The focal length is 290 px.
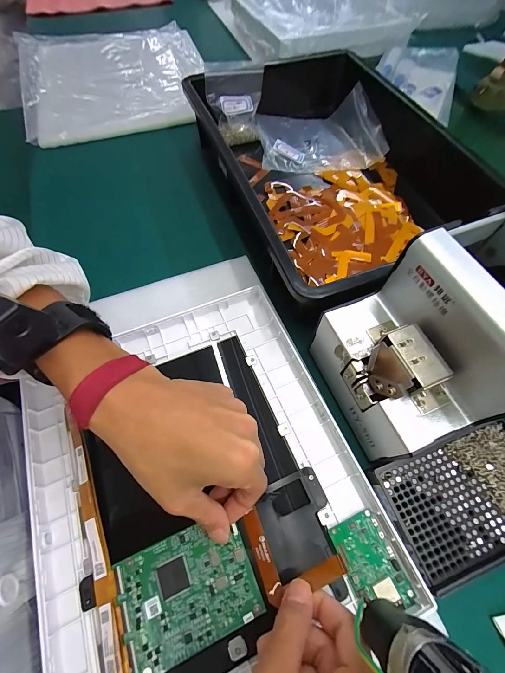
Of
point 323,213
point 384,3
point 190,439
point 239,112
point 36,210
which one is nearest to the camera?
point 190,439

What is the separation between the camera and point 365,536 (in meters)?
0.229

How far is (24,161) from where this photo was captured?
0.501 m

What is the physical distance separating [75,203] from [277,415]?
60.9 cm

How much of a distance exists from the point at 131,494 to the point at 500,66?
94.8 cm

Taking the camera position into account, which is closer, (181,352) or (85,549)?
(85,549)

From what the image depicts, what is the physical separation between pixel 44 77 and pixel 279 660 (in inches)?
35.11

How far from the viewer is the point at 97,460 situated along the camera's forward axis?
0.429 metres

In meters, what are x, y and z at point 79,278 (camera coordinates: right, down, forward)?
(-0.150, -0.050, 0.252)

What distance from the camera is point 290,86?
1.580 feet

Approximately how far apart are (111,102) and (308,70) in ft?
1.149

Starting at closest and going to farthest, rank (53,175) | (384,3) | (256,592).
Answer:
(256,592), (53,175), (384,3)

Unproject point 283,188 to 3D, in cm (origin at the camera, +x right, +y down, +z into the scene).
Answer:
(4.7, -22.0, 43.1)

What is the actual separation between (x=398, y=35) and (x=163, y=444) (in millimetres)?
935

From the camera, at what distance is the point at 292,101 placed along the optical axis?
50.6 centimetres

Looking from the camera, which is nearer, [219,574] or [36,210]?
[219,574]

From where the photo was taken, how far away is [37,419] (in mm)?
271

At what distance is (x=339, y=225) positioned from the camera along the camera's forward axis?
38.0 cm

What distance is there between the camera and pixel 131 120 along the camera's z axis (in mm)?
493

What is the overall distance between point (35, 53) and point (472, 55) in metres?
0.894

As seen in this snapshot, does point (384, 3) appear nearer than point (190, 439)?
No

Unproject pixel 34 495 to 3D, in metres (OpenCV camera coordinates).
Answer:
(-0.174, 0.127, 0.231)

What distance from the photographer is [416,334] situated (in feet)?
0.691
